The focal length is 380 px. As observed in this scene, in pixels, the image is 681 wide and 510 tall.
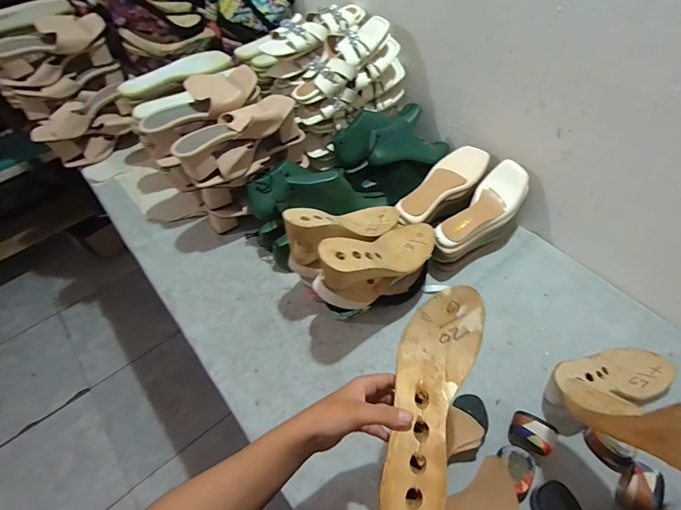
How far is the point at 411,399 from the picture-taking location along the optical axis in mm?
398

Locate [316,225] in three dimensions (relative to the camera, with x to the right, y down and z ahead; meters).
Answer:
(-0.035, -0.045, 0.576)

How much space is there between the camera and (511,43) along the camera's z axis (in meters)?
0.62

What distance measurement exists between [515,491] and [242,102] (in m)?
0.79

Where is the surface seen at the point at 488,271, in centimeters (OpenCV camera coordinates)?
(30.1, 3.2, 75.2)

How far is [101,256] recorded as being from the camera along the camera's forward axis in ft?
5.53

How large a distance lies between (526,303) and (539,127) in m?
0.33

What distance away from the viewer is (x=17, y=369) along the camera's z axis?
1420 mm

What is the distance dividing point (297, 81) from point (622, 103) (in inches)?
23.71

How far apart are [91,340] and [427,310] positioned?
60.57 inches

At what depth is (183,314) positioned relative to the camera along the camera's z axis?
727 mm

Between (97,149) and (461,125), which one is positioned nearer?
(461,125)

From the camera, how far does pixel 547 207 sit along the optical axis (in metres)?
0.75

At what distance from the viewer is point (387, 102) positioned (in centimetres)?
85.6

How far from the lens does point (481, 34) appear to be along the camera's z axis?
2.163 feet

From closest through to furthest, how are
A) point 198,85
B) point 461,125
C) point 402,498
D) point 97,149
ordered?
point 402,498
point 198,85
point 461,125
point 97,149

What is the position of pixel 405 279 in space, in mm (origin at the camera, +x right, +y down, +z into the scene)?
(126, 47, 718)

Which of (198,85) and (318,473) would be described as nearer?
(318,473)

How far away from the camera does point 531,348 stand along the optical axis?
65.4cm

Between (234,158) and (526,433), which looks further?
(234,158)

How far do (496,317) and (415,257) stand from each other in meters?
0.20

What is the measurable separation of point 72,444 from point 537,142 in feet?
5.16

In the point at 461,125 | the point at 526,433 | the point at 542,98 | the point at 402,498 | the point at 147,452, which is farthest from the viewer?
the point at 147,452
